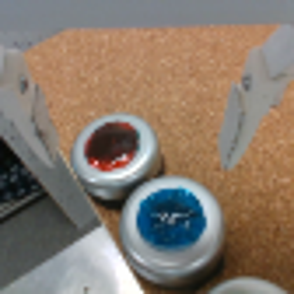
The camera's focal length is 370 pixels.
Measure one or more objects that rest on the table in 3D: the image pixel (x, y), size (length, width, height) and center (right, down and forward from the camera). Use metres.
- white round container: [113, 127]; [0.066, 0.066, 0.040]; [-0.024, 0.011, 0.293] m

